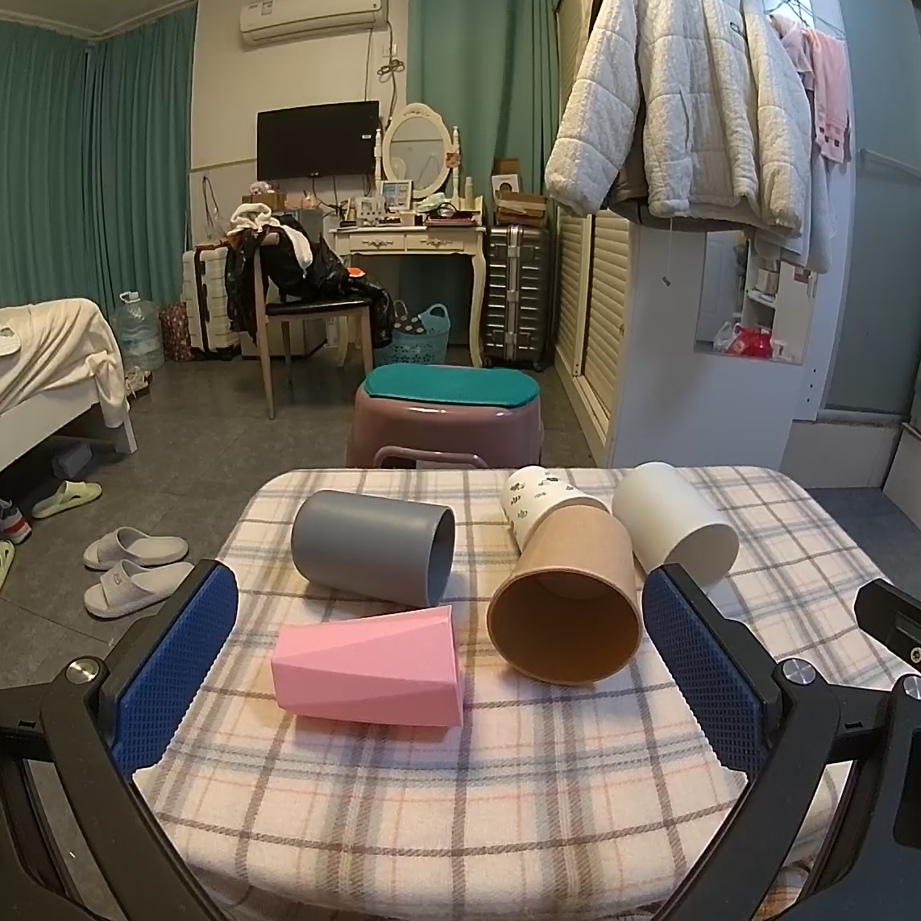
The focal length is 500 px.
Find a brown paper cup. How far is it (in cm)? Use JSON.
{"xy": [566, 617], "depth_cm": 31.3}
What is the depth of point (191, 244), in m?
2.84
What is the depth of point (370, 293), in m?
1.85
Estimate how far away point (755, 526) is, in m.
0.40
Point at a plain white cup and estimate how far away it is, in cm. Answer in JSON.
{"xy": [669, 522], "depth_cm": 31.8}
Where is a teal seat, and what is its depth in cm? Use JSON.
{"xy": [437, 384], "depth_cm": 88.9}
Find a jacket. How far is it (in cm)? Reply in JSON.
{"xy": [682, 39], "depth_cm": 75.3}
